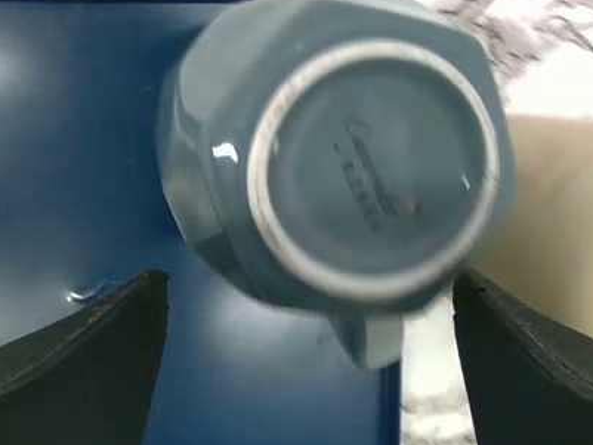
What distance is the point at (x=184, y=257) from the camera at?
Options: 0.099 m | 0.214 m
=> 0.214 m
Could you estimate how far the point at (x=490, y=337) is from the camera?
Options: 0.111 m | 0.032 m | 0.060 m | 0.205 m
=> 0.111 m
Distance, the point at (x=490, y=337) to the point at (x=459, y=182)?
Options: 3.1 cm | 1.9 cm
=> 3.1 cm
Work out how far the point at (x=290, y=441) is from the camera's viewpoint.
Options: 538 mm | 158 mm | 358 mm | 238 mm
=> 238 mm
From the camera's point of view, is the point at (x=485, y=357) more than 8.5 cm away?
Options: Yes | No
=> Yes
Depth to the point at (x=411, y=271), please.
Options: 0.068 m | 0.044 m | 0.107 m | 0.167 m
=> 0.107 m
